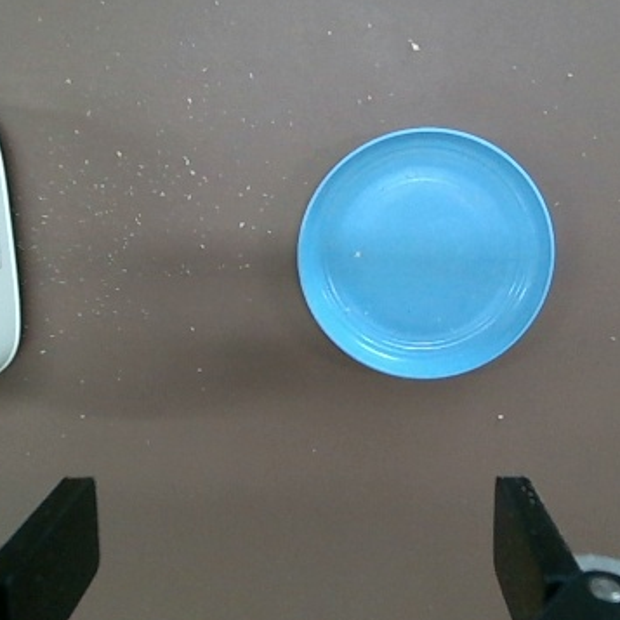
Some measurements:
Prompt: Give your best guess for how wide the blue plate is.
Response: Looks like 19.7 cm.

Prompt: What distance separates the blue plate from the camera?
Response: Looks like 53.7 cm.

